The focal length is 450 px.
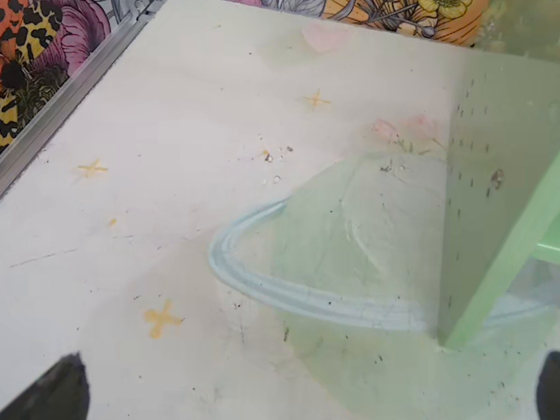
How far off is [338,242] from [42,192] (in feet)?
0.724

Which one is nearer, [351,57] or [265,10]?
[351,57]

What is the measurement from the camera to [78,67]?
469 mm

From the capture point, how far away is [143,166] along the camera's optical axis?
1.205ft

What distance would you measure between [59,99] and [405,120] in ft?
1.007

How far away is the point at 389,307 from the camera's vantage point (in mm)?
299

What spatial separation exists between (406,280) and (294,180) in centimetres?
10.8

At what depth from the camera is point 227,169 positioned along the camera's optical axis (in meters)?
0.363

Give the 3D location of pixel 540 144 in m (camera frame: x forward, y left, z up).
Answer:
(0.169, -0.102, 0.024)

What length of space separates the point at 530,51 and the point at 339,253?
0.570 feet

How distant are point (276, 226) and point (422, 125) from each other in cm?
15.7

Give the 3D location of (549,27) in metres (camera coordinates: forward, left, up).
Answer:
(0.176, -0.115, 0.073)

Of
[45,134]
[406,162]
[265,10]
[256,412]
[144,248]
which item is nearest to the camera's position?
[256,412]

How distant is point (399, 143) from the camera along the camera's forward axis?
1.219ft

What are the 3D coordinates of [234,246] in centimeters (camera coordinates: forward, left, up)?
(32.7, 3.0, -2.1)

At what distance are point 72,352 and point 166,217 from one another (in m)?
0.094

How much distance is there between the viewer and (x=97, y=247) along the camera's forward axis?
332 millimetres

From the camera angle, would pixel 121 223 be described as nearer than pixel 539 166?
No

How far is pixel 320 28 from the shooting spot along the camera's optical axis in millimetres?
462

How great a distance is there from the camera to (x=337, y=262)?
0.317 metres

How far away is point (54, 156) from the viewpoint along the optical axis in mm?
376

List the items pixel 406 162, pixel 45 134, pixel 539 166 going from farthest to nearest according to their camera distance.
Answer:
pixel 45 134 → pixel 406 162 → pixel 539 166

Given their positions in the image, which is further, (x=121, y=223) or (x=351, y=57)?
(x=351, y=57)
